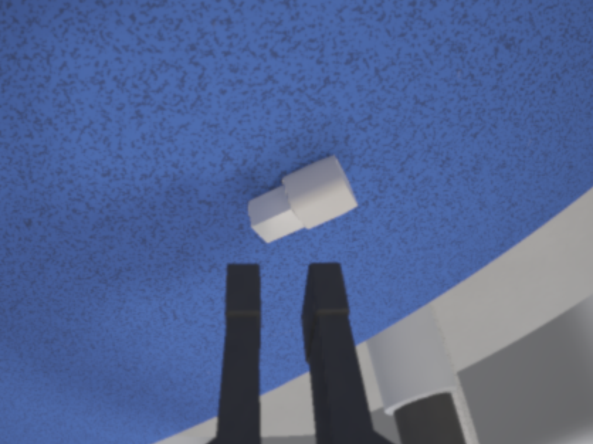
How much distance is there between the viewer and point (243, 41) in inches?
4.31

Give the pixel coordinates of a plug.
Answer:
[302, 200]

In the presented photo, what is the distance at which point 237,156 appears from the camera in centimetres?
14.2

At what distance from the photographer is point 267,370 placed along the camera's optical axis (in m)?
0.319

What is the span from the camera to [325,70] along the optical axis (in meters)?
0.123

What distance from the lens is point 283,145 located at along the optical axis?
143mm

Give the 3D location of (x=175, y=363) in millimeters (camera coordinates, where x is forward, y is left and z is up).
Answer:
(275, 79, -95)

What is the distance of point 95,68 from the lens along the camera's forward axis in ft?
0.342

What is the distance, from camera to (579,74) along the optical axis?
142 millimetres

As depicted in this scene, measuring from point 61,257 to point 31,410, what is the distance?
0.877 feet

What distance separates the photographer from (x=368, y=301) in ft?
0.831

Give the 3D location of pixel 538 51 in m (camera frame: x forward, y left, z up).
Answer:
(0.131, -0.085, 0.058)
